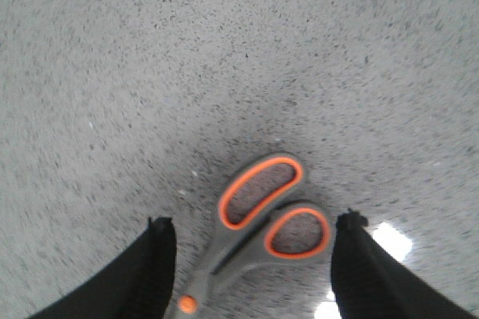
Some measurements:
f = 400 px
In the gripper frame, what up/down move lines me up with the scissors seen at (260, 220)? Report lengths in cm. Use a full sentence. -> The up/down move of the end effector in its own frame that lines it up with the scissors seen at (260, 220) is 7.8 cm down.
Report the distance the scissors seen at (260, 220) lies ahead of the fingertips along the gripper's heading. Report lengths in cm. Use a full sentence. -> The approach depth from the fingertips to the scissors seen at (260, 220) is about 13.6 cm.
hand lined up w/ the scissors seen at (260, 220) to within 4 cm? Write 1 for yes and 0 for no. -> 0
